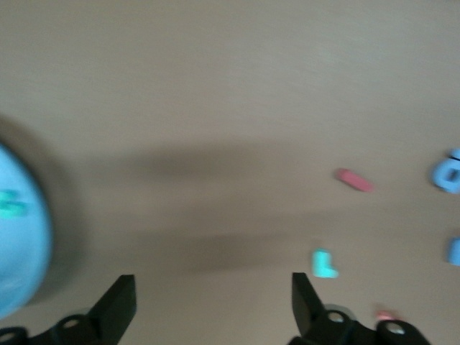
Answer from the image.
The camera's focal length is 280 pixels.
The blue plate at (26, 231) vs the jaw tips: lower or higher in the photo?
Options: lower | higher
higher
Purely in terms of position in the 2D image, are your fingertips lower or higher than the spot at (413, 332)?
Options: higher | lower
higher
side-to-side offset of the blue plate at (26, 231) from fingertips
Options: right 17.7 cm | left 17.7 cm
left 17.7 cm
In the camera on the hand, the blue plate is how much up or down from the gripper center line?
up 0.3 cm
